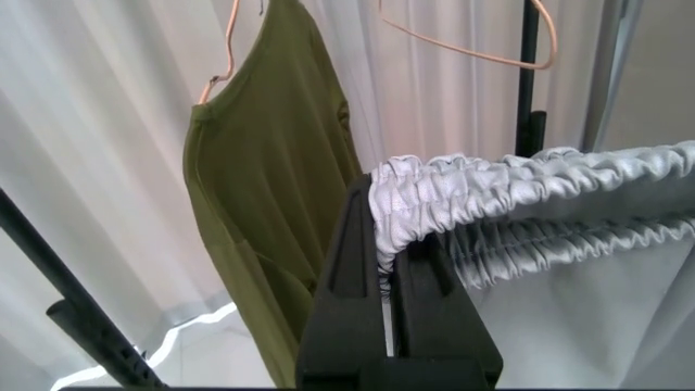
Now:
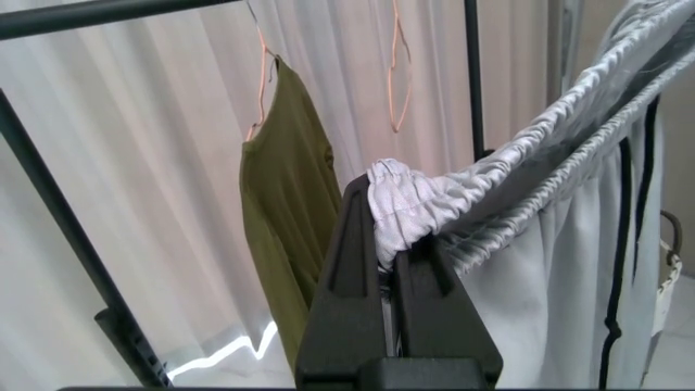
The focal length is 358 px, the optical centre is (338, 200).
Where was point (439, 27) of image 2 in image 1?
out of view
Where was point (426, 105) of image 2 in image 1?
[455, 54]
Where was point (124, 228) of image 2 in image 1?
[115, 185]
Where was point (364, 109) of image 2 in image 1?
[383, 56]
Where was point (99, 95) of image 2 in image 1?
[74, 31]
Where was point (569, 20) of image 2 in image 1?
out of view
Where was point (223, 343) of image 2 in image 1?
[226, 304]
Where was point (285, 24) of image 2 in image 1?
out of view
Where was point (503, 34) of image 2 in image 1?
out of view
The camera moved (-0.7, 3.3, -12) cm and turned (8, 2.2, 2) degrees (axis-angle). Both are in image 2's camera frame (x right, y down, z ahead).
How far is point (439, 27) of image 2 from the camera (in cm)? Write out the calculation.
Match in image 1: out of view, so can't triangulate
Estimated depth ≈ 136.6 cm
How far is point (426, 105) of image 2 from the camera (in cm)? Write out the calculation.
Match in image 1: (455, 54)
Lens distortion: small
Without the rotation = (455, 54) rotated by (-8, -2.2, -2) degrees = (431, 107)
Parallax in x = 431 - 426 = 5 px, too small to triangulate
Estimated depth ≈ 143.8 cm
